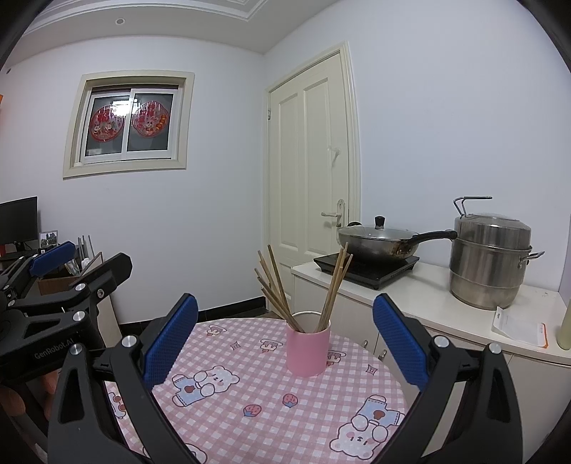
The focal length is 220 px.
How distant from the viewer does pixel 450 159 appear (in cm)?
68.1

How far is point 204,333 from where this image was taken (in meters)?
0.489

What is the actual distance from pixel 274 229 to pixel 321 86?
45.52 inches

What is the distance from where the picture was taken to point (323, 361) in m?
0.362

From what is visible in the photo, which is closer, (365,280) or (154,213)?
(365,280)

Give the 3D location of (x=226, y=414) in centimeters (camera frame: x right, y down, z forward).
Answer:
(-9.1, 28.9, 25.5)

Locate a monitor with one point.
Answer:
(18, 220)

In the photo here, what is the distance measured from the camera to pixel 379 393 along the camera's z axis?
28.6 centimetres

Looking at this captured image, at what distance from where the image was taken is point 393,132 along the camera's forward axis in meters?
0.889

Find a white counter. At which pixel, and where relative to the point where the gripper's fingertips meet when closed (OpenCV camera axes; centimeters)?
(445, 304), offset (43.6, 15.6, 32.8)

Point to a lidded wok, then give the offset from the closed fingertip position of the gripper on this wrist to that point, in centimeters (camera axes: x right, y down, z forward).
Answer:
(378,242), offset (29.3, -0.8, 51.4)

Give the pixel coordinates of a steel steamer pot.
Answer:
(488,260)

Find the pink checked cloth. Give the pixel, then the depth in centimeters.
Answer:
[249,378], 34.9 centimeters

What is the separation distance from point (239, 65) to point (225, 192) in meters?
1.233

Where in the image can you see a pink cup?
[308, 348]

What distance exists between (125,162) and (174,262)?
85.7 centimetres

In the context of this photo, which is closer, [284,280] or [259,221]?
[284,280]

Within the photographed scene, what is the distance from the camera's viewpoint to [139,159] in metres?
1.367

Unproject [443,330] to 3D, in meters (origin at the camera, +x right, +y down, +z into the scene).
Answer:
(0.357, 0.219, 0.364)

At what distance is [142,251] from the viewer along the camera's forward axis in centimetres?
139.0

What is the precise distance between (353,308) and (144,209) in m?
1.496

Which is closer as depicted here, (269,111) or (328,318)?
(328,318)

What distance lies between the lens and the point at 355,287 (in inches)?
24.64
